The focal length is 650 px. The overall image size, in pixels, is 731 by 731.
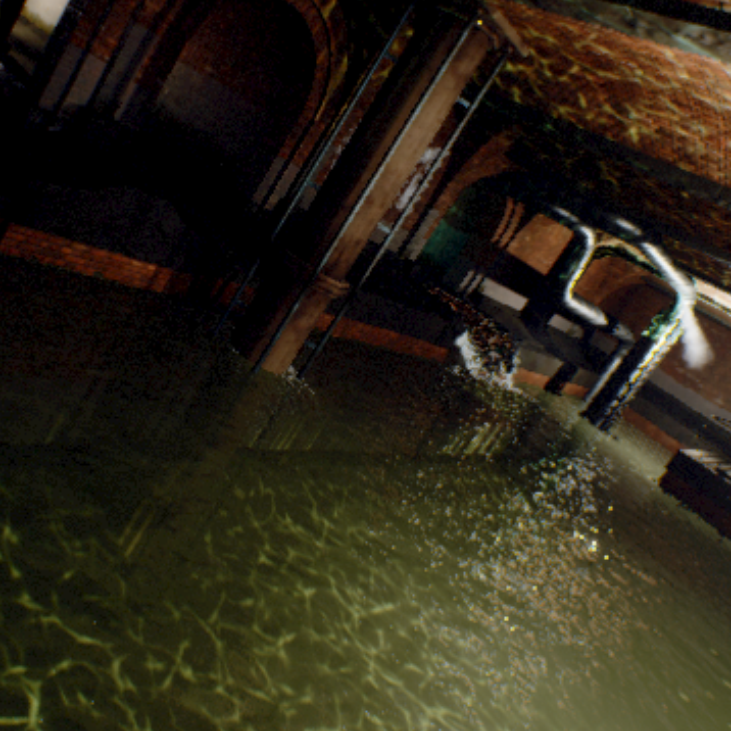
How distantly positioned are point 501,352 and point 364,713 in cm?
1159

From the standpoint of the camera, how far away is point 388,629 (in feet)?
47.1

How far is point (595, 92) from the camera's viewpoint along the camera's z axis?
9165 millimetres

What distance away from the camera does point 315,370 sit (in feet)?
47.6

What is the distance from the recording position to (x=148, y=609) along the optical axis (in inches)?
408

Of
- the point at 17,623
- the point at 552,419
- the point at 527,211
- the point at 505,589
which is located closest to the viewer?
the point at 17,623

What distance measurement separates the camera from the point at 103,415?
10882 millimetres

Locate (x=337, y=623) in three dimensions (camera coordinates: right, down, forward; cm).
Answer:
(-65, 472, 1337)

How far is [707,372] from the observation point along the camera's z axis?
32.2m

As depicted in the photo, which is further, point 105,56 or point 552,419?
point 552,419

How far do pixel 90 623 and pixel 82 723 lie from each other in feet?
4.71

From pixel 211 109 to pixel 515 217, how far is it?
411 inches

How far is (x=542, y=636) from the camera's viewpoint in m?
18.4

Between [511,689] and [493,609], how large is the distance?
2.88 meters

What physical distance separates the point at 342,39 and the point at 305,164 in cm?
265

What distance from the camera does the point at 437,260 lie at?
903 inches

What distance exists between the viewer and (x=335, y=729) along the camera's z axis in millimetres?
11116

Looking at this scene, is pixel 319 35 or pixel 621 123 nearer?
pixel 621 123

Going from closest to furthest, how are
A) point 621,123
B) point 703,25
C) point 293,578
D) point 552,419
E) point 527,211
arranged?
point 703,25
point 621,123
point 293,578
point 527,211
point 552,419

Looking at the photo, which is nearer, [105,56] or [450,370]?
[105,56]

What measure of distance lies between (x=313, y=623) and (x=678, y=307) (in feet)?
55.8

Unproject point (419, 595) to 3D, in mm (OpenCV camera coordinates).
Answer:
(1058, 4987, 16144)

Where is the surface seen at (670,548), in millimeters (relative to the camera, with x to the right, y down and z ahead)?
(8484, 4911, 21227)
